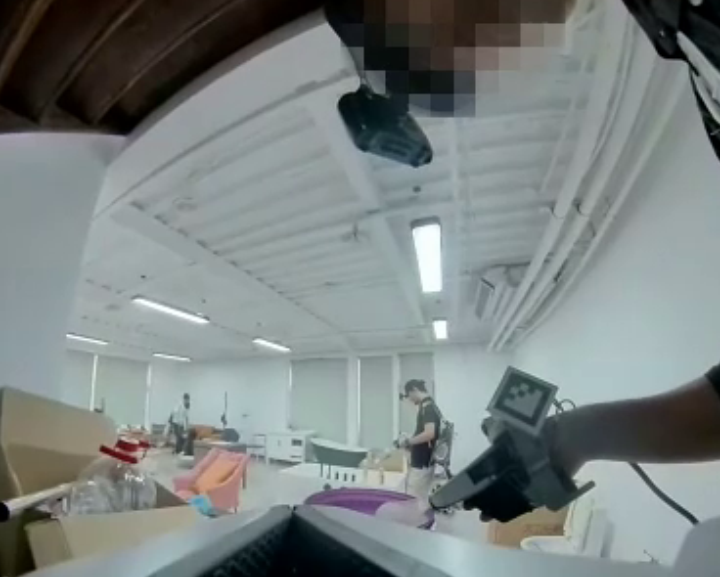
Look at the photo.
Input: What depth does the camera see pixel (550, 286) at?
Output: ~301 centimeters
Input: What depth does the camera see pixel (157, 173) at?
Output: ~140 centimeters
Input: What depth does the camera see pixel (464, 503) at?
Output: ~29 centimeters
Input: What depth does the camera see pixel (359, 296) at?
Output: ~382 centimeters
